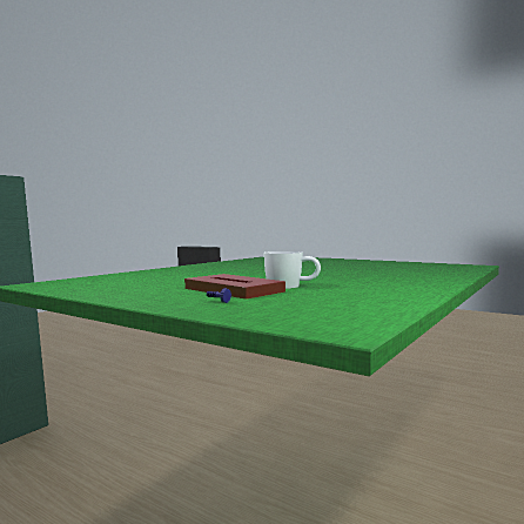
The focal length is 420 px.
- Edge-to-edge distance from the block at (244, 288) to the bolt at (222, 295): 3.2 centimetres
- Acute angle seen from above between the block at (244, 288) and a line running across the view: 46°
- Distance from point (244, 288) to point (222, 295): 5.6 centimetres
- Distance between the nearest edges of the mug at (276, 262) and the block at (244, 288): 1.8 centimetres
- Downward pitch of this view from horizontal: 5°
